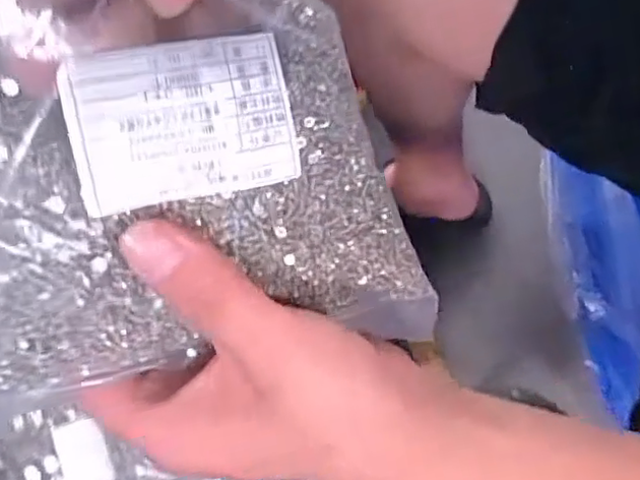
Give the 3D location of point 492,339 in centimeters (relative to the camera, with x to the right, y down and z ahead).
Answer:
(22.0, 12.3, 79.0)

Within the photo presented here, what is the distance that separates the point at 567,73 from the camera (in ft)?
1.465

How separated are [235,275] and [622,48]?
1.190 ft

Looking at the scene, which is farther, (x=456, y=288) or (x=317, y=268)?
(x=456, y=288)

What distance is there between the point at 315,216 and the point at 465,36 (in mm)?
241

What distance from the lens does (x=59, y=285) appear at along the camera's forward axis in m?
0.200

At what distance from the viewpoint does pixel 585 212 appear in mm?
733

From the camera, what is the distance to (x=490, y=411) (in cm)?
24.6

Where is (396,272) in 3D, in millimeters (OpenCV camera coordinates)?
(32, 12, 252)

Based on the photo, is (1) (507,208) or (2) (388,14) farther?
(1) (507,208)

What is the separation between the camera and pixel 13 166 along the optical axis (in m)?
0.192

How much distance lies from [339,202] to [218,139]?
52mm

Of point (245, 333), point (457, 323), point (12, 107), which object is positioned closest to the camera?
point (12, 107)

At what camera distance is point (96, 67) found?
177 mm

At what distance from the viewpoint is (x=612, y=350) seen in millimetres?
687

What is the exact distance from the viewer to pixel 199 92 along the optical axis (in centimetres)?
19.3

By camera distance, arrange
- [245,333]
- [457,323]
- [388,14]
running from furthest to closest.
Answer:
[457,323], [388,14], [245,333]

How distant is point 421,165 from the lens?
0.711m

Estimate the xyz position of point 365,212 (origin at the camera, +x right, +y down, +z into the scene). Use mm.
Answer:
(18, -11, 236)

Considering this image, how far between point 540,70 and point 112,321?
37.0 cm

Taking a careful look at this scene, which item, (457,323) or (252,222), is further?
(457,323)

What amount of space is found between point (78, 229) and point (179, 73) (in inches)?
2.28

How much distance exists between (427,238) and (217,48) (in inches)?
25.27
